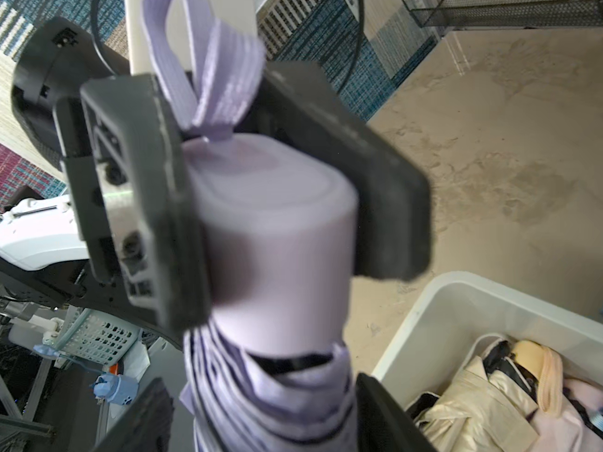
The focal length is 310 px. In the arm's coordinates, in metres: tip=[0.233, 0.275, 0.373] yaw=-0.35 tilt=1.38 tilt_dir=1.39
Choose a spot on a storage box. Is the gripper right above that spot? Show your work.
Storage box: pixel (466, 307)
Where the gripper would land: below the picture
Offset right in the picture ≈ 0.046 m
Offset up in the picture ≈ 0.134 m
Picture right, in the arm's axes = (cos(yaw), sin(yaw)) = (cos(-0.35), sin(-0.35)) = (0.939, -0.343)
Picture up, in the arm's axes = (-sin(yaw), cos(yaw)) = (0.343, 0.939)
Move = offset right · picture right + offset up · picture up = 0.046 · (0.939, -0.343) + 0.134 · (0.343, 0.939) = (0.089, 0.110) m
Target = tip + move = (0.233, 0.275) + (0.089, 0.110) = (0.322, 0.385) m
Length of the move = √(0.089² + 0.110²) = 0.141 m
Lined up (within 0.02 m)? 0.141 ≥ 0.02, so no
